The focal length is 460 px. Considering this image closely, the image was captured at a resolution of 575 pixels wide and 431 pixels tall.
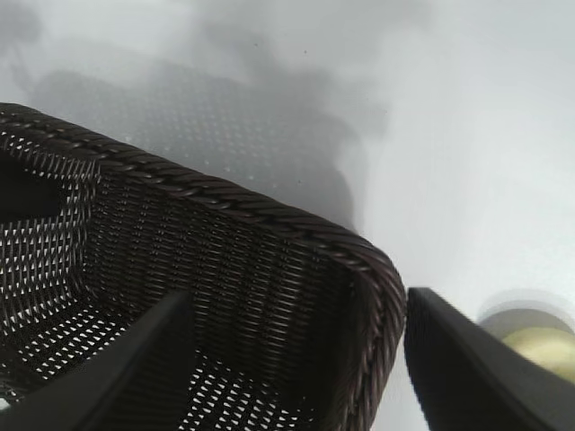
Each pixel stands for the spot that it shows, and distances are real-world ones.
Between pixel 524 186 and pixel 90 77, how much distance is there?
327 mm

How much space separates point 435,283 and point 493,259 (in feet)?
0.125

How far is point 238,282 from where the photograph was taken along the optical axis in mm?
338

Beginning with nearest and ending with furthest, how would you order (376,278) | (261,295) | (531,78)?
1. (376,278)
2. (531,78)
3. (261,295)

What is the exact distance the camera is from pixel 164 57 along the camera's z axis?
0.351 m

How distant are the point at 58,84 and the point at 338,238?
292 millimetres

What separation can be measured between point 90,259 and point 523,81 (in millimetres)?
342

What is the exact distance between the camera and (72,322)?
362 mm

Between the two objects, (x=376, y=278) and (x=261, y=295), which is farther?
(x=261, y=295)

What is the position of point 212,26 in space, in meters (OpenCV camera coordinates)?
(-0.057, -0.131, 0.340)

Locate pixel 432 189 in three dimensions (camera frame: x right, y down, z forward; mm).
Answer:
(92, -10, 299)

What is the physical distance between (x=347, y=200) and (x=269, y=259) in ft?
0.230

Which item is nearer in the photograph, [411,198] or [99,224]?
[411,198]

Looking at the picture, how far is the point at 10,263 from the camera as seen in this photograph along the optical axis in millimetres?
339

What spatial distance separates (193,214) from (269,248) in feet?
0.212

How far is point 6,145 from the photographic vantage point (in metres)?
0.303

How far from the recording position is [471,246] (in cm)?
29.3

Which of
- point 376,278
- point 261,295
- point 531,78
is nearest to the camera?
point 376,278

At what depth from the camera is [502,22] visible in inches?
11.24

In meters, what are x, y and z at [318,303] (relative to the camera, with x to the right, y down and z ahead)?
(0.020, 0.068, 0.322)

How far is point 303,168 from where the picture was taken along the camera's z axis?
32.3 centimetres

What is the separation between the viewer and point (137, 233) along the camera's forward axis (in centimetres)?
36.2
